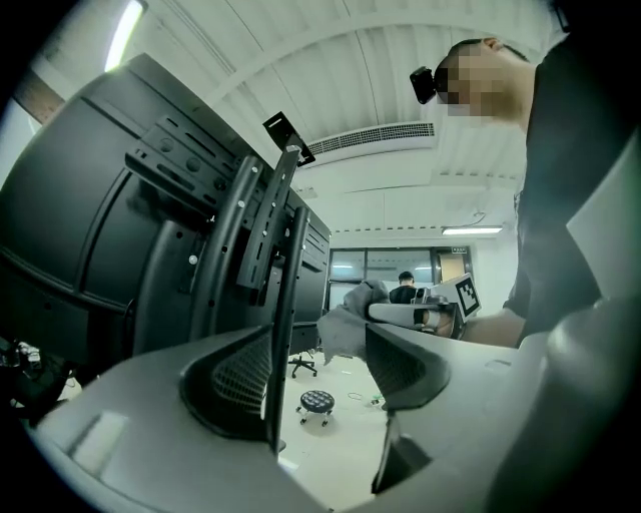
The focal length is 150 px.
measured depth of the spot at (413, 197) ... 219 cm
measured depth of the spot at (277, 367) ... 32 cm
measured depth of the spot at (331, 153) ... 137 cm
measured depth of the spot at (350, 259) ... 393 cm
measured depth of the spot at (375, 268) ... 368 cm
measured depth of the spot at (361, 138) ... 118 cm
